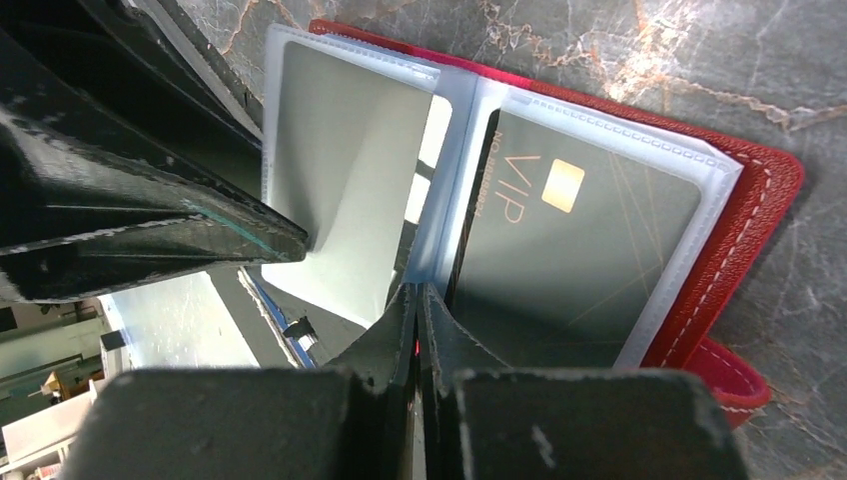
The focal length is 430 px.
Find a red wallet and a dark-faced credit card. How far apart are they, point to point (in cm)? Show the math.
Red wallet: at (683, 350), depth ≈ 9.5 cm
Dark-faced credit card: at (577, 219), depth ≈ 10.3 cm
Difference across the image ≈ 3.6 cm
Depth difference = 10.3 − 9.5 = 0.8 cm
Distance = √(difference across the image² + depth difference²) = √(3.6² + 0.8²) = 3.7 cm
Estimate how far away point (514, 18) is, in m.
0.111
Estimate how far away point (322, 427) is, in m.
0.031
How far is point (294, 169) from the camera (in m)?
0.143
